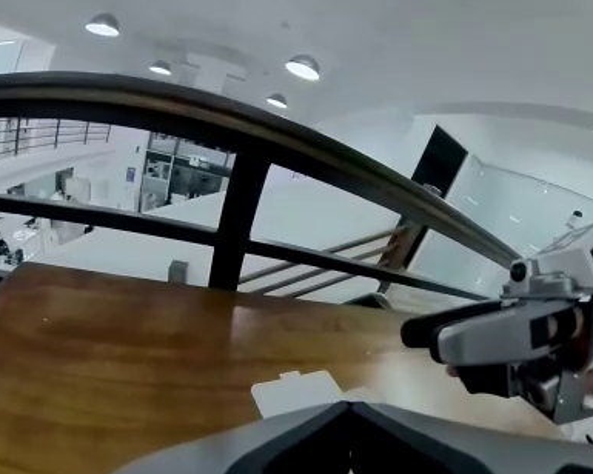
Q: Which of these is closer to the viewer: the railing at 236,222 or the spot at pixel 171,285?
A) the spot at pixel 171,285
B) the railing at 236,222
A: A
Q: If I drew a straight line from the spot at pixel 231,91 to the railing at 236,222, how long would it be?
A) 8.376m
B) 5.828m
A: B
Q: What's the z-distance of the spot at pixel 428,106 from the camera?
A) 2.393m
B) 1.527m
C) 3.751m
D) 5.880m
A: A
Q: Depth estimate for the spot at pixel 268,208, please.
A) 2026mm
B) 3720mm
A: A
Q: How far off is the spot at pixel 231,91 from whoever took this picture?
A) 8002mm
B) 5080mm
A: B
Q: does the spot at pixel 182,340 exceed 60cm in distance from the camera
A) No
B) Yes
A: A
